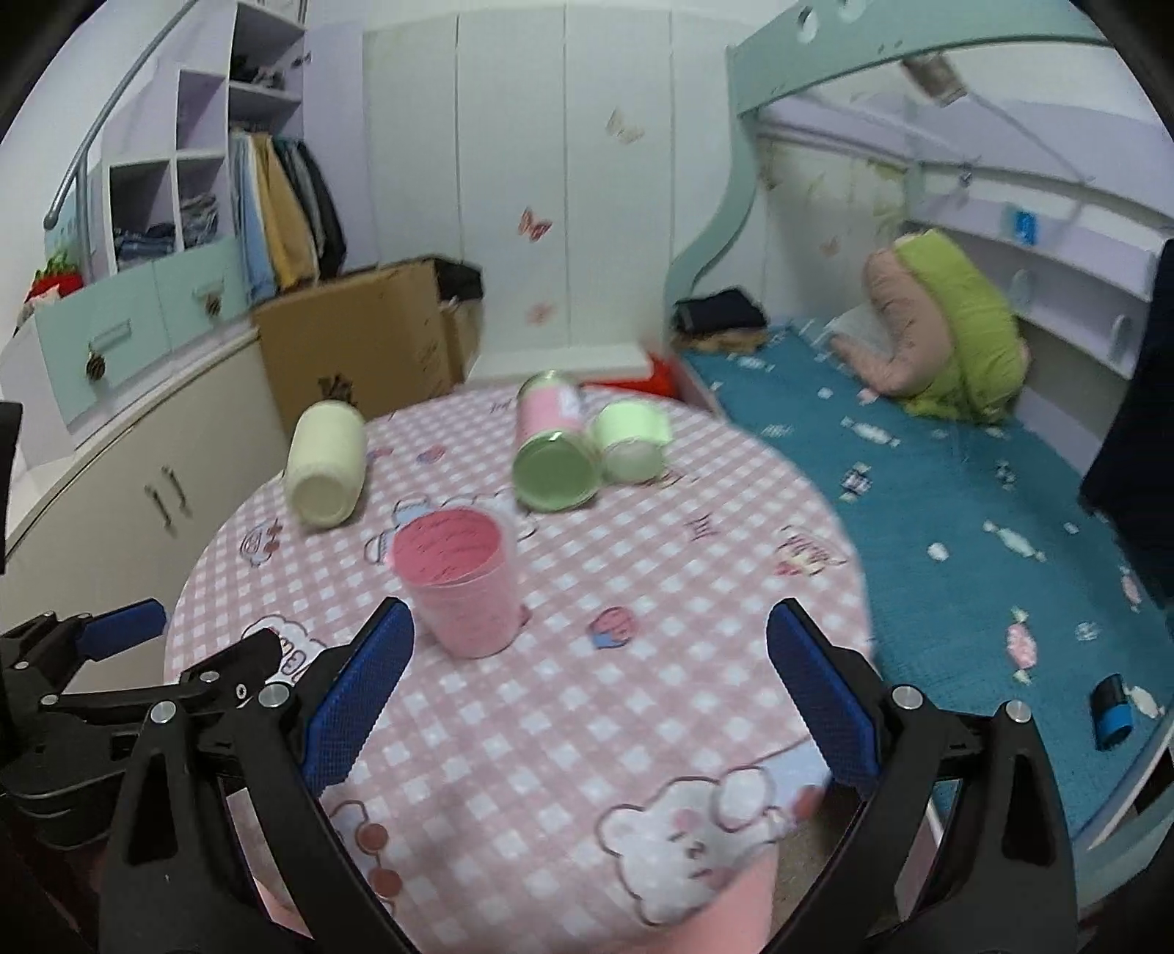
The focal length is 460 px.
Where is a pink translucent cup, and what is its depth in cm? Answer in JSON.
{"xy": [461, 580], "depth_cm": 20.5}
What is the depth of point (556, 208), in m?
1.442
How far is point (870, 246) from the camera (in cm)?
150.7
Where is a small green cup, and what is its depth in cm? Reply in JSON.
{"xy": [629, 443], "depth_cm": 35.4}
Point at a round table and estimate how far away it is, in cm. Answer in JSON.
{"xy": [705, 588], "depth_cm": 27.8}
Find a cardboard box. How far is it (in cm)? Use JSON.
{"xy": [360, 335], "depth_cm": 96.2}
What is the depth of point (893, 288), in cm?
112.7
